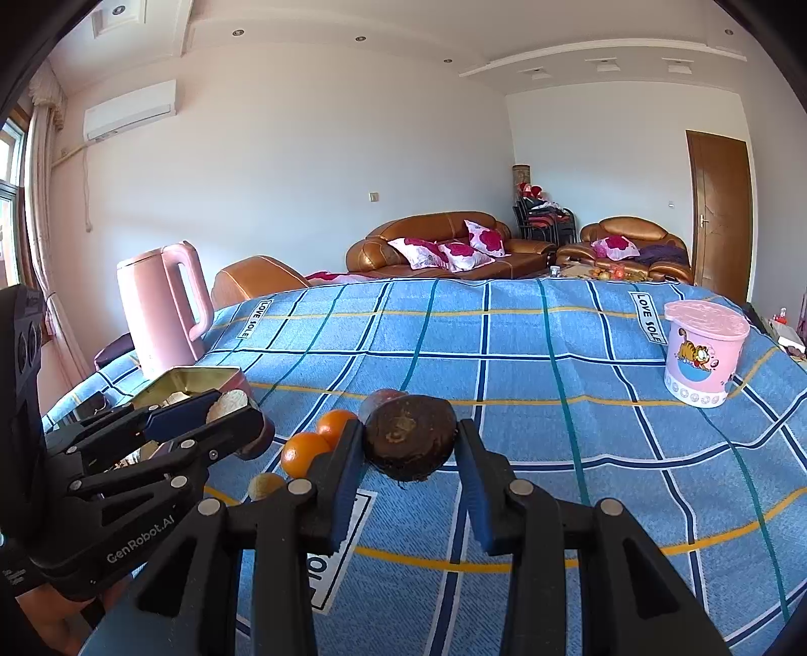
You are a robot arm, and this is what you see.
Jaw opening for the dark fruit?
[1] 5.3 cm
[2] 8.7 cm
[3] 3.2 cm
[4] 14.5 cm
3
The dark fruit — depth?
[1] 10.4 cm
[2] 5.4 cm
1
